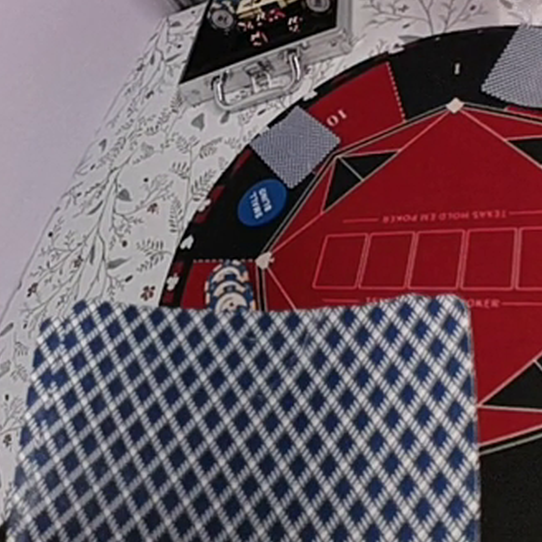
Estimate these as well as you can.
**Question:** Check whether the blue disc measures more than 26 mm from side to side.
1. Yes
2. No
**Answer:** 1. Yes

